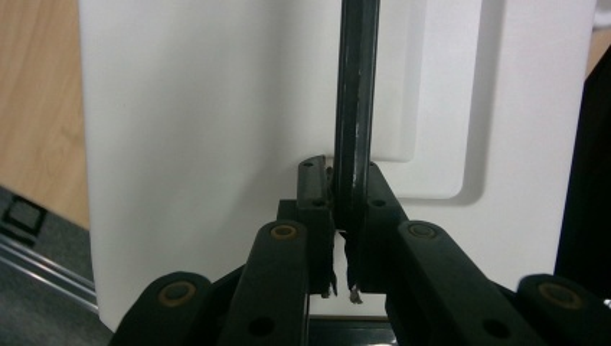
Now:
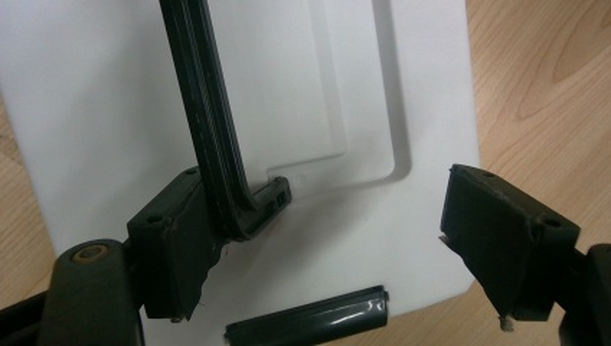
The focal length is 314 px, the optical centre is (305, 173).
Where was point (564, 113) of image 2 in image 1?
hidden
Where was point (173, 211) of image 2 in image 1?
on the gripper
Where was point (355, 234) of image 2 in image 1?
hidden
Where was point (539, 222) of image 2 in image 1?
on the gripper
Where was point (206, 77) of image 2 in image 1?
on the gripper
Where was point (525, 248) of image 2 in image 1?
on the gripper
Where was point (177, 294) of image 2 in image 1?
on the gripper
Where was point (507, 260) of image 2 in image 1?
on the gripper
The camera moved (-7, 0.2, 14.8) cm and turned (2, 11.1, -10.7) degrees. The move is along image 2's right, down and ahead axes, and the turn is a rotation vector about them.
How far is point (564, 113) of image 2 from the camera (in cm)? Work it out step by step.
Same point in image 1: hidden, so can't triangulate
Estimated depth ≈ 16.9 cm
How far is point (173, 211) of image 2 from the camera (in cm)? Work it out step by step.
Same point in image 1: it moves with the camera, so can't triangulate
Estimated depth ≈ 6.7 cm
